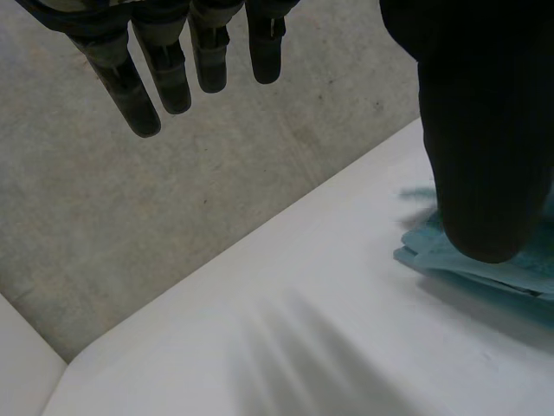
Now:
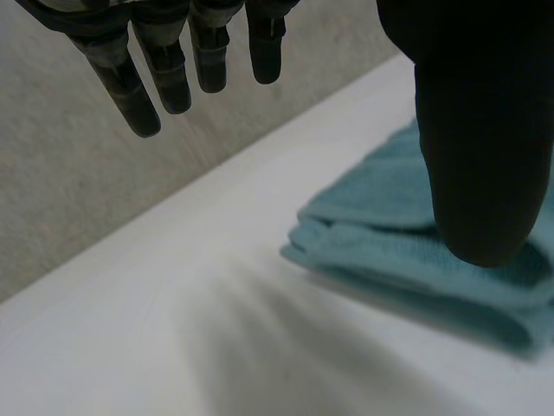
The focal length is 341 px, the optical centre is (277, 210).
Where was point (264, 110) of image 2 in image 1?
[367, 124]
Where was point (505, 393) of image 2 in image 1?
out of view
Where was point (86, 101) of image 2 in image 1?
[210, 127]
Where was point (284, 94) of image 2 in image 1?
[386, 107]
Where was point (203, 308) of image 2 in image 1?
[343, 310]
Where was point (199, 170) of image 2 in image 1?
[307, 185]
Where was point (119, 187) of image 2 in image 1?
[236, 203]
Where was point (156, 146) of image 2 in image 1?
[268, 164]
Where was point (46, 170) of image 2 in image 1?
[177, 189]
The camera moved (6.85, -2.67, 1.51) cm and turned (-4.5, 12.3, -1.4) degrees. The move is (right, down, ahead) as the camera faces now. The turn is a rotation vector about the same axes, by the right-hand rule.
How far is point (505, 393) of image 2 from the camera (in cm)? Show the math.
In image 1: out of view, so can't triangulate
Estimated depth ≈ 21.6 cm
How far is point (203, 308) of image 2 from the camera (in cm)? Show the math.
In image 1: (343, 310)
Lens distortion: small
Corrected for the turn = (343, 310) rotated by (4.5, -12.3, 1.4) degrees = (266, 281)
Shift in x = 266 − 203 = 63 px
Pixels from centre = 266 − 277 = -11 px
Depth = (focal length × move right − pixels from centre × move ahead) / shift = (341 × 6.85 − (-11) × 1.51) / 63 = (2335.85 − (-16.61)) / 63 = 2352.46 / 63 = 37.3 cm
